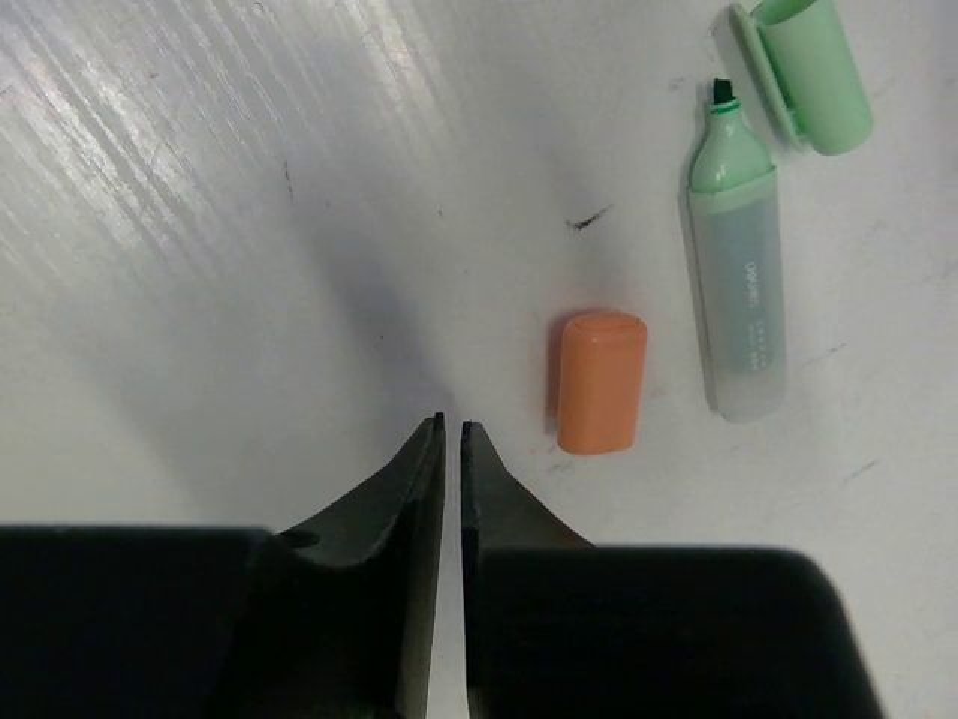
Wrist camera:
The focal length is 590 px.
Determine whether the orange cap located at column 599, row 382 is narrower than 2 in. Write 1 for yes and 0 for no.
1
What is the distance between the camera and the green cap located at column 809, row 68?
Around 5 in
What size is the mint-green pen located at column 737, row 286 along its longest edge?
Around 4 in
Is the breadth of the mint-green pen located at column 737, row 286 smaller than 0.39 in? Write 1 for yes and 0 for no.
0
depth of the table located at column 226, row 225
Around 5 in
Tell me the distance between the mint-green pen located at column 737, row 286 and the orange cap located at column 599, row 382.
Around 2 in
